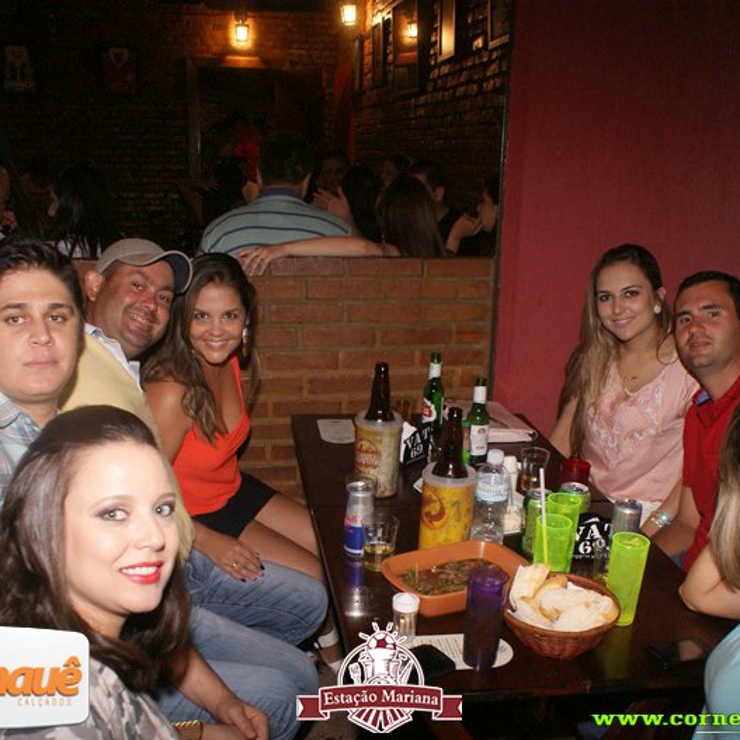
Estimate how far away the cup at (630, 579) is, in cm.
139.8
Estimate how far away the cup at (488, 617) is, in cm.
129.6
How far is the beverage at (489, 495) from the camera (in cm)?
167.6
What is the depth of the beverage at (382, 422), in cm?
190.1
